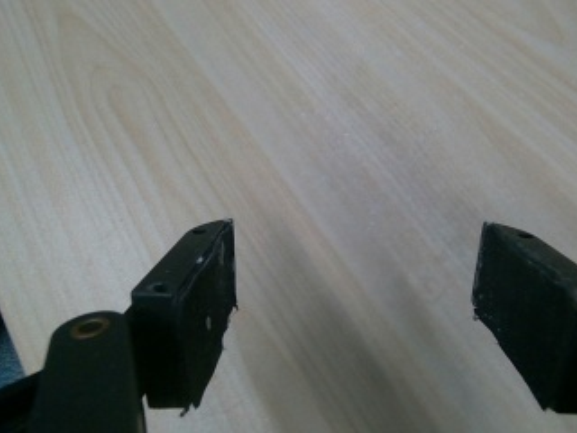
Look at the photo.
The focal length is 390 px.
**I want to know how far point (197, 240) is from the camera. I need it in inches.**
3.4

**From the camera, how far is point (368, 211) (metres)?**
0.143

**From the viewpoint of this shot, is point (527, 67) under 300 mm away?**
yes

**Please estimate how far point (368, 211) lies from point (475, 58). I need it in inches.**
3.3

